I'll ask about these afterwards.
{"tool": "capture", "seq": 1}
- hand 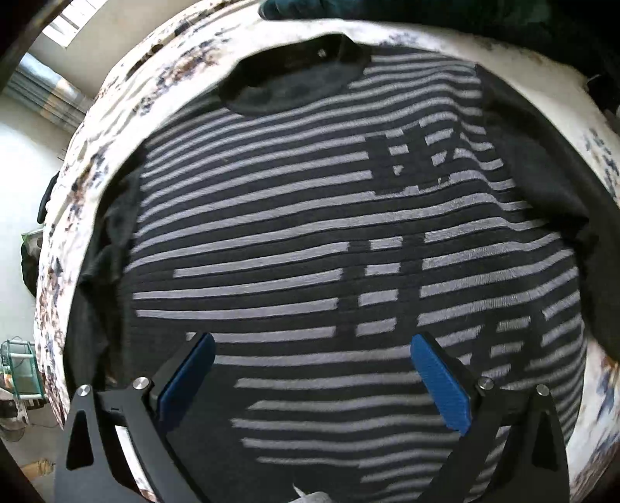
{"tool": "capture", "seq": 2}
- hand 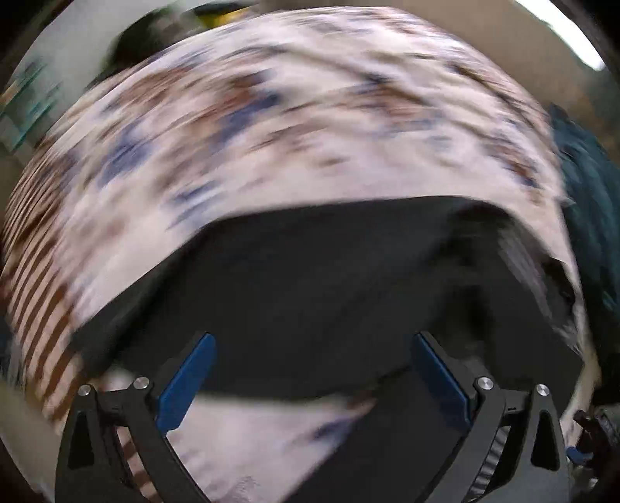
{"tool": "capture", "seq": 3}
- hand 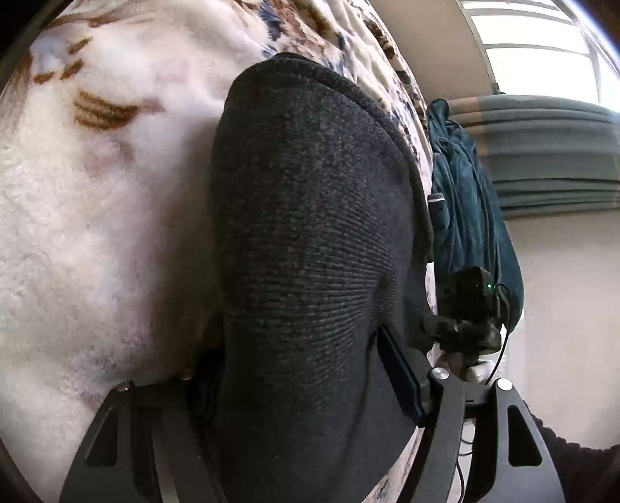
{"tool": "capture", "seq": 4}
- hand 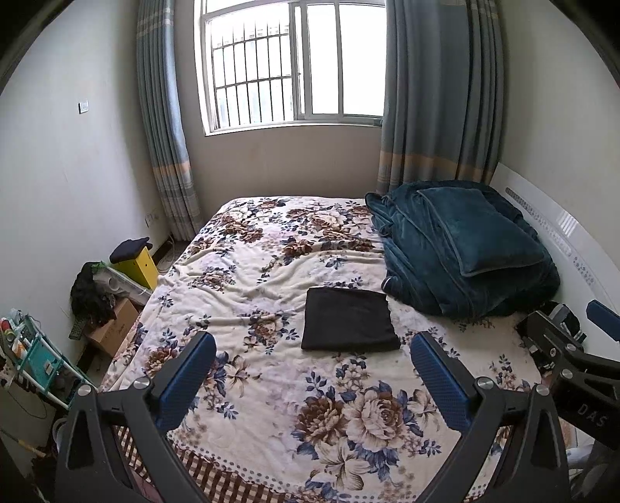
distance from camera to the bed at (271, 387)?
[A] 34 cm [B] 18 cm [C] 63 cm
C

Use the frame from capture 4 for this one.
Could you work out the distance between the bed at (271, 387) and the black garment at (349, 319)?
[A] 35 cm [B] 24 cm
A

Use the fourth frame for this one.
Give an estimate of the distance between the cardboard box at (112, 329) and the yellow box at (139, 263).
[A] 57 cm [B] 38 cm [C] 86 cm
A

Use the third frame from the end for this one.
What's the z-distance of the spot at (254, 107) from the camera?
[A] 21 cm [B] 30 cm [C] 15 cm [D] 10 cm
B

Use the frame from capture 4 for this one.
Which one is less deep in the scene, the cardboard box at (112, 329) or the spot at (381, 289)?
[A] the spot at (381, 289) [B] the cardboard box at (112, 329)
A

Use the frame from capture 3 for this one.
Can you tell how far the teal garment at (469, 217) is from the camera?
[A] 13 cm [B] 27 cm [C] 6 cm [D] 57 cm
D

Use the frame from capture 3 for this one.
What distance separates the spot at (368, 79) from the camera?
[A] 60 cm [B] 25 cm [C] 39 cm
B

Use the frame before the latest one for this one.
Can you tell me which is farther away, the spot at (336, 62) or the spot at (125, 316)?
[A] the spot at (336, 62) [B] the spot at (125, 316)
A

